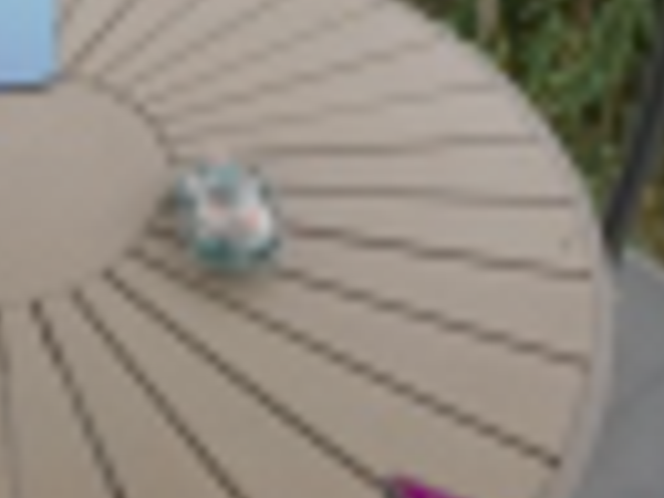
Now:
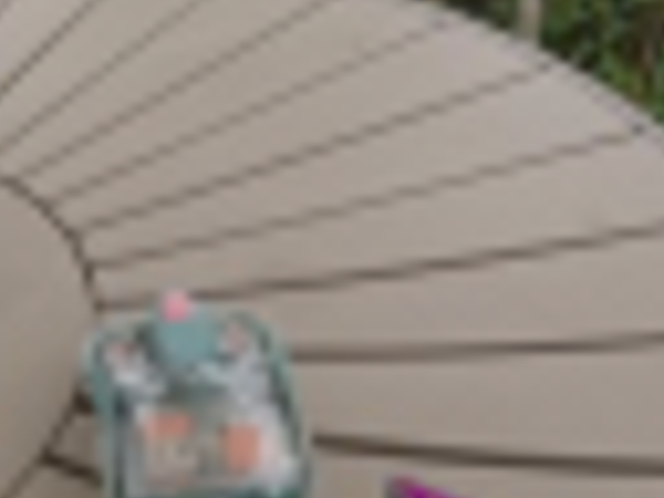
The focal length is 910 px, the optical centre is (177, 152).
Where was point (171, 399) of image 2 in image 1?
[215, 200]
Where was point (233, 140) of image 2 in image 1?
[243, 75]
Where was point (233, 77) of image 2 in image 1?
[243, 35]
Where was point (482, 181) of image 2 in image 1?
[386, 108]
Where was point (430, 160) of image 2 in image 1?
[358, 94]
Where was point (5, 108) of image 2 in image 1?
[103, 48]
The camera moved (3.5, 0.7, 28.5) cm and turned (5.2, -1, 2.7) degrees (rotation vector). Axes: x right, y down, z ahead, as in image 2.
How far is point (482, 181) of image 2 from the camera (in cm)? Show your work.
Match in image 1: (386, 108)
Lens distortion: too large to triangulate
Estimated depth ≈ 37.5 cm
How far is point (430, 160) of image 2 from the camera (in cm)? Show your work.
Match in image 1: (358, 94)
Lens distortion: too large to triangulate
Estimated depth ≈ 38.8 cm
